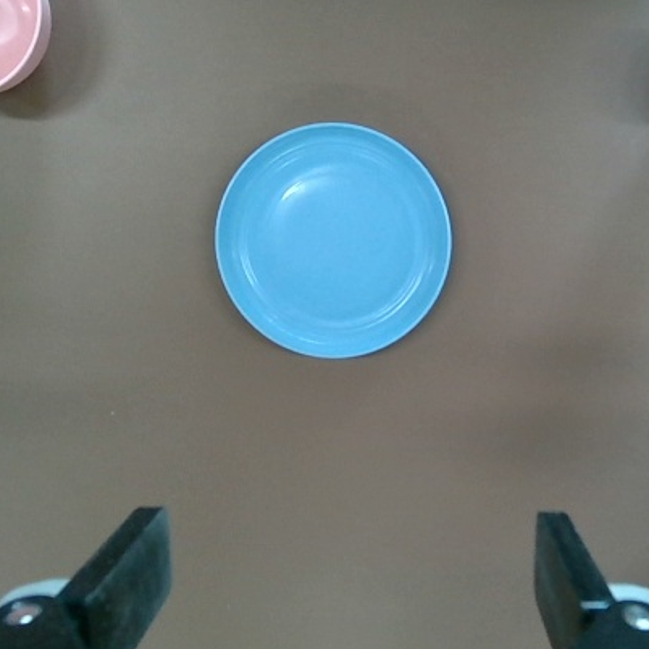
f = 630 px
> Determine whether the blue plate is narrower than 10 centimeters. True or false?
false
